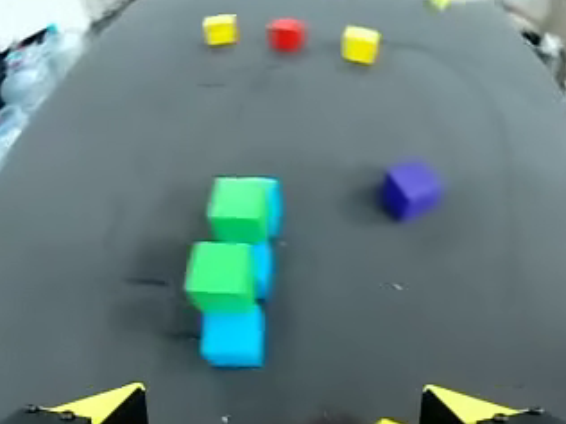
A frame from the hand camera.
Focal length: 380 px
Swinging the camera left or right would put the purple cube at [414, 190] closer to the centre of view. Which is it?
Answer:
Right
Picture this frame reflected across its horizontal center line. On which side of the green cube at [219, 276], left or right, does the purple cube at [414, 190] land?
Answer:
Right
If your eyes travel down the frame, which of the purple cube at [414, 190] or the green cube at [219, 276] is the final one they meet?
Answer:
The green cube
